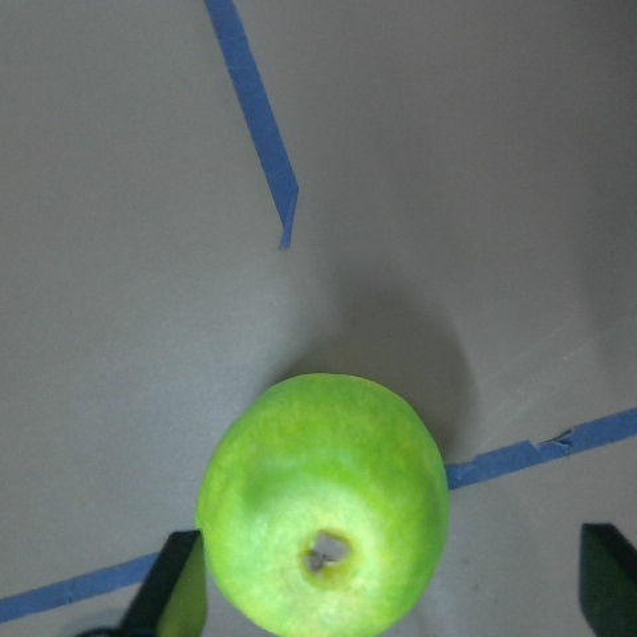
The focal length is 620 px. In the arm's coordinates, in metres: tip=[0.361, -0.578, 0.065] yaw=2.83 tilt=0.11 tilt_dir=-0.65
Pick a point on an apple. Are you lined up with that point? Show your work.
Apple: at (324, 504)
Where the gripper would land: (388, 533)
Error right in the picture ≈ -0.017 m
Error up in the picture ≈ 0.008 m
Picture right, in the arm's axes = (cos(yaw), sin(yaw)) = (cos(2.83), sin(2.83)) = (-0.952, 0.307)
Picture up, in the arm's axes = (-sin(yaw), cos(yaw)) = (-0.307, -0.952)
Move = error right × picture right + error up × picture up = -0.017 × (-0.952, 0.307) + 0.008 × (-0.307, -0.952) = (0.014, -0.013) m
New position = tip + move = (0.361, -0.578) + (0.014, -0.013) = (0.375, -0.591) m
Length of the move = √(0.014² + (-0.013)²) = 0.019 m
Lined up (within 0.02 m)? 0.019 < 0.02, so yes
